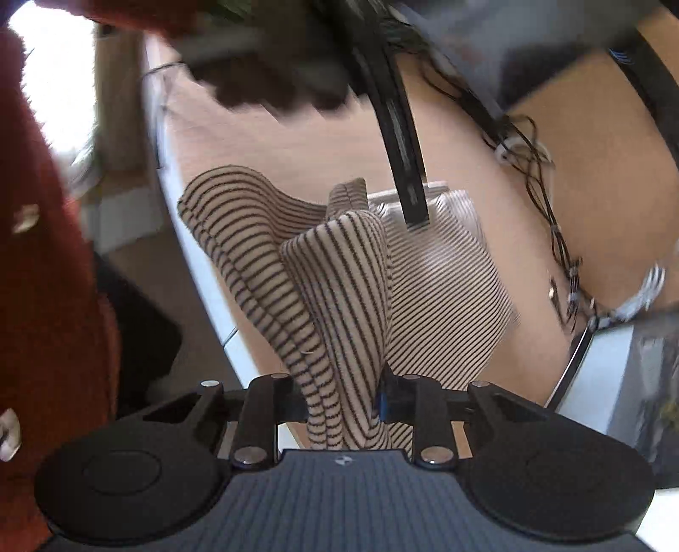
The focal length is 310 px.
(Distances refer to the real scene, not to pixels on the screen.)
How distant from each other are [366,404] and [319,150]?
291mm

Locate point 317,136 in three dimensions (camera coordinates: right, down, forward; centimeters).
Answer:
(-3.1, -18.2, 33.1)

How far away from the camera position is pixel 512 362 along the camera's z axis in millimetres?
399

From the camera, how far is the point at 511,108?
29.9 centimetres

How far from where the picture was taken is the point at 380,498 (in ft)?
0.158

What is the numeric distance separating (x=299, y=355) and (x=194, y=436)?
0.054m

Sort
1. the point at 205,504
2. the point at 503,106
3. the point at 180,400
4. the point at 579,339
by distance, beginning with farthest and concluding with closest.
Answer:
the point at 579,339 → the point at 503,106 → the point at 180,400 → the point at 205,504

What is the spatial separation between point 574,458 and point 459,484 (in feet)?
0.088

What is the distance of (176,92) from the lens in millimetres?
259

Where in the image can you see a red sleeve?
[47, 263]

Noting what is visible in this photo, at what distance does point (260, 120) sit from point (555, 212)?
493 millimetres

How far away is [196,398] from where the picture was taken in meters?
0.086

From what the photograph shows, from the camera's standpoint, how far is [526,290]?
45.0 centimetres

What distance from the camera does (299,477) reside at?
0.053 meters

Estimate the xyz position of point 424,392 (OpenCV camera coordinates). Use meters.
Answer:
(0.023, 0.028, 0.091)

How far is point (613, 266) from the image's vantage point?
414mm

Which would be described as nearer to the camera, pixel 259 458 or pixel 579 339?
pixel 259 458

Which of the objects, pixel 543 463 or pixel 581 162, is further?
pixel 581 162
